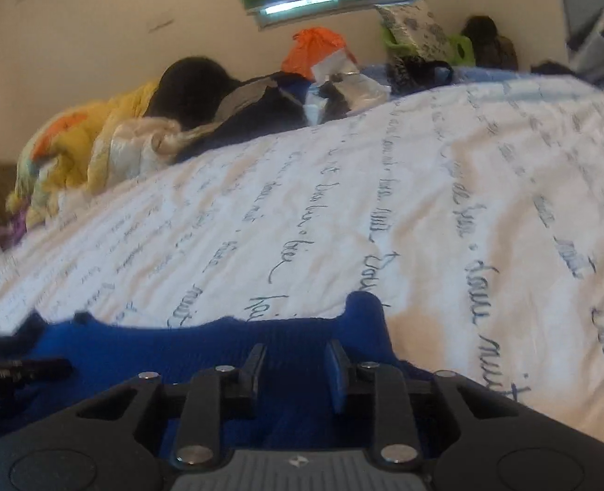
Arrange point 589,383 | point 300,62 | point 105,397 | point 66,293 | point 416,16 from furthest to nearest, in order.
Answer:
point 416,16, point 300,62, point 66,293, point 589,383, point 105,397

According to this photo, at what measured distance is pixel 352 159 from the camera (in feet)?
1.287

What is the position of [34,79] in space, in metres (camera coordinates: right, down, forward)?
(-1.744, -1.142, 1.590)

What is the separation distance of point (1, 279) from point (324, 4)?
227.6cm

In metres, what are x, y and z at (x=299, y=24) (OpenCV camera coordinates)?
(-0.014, -1.425, 1.917)

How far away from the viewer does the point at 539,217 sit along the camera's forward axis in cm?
20.4

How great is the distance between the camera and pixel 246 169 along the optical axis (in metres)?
0.485

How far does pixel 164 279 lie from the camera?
0.952 ft

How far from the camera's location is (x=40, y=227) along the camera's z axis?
71.9cm

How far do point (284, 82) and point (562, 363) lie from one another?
116.4cm

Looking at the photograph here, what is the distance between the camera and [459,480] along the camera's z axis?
44mm

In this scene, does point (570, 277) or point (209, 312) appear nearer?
point (570, 277)

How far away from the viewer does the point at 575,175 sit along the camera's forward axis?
233mm

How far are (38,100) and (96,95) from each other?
447 millimetres

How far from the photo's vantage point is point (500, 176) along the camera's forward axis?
0.869 ft

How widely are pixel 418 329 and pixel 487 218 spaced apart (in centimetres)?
11.3

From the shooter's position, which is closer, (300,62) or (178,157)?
(178,157)

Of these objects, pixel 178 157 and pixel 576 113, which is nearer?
pixel 576 113

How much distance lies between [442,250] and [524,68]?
8.581ft

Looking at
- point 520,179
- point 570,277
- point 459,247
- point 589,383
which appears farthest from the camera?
point 520,179

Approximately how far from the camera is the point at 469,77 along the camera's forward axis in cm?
67.8

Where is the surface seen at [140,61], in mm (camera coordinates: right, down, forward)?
(-988, -1164, 1781)

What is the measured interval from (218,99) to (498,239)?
0.938 meters
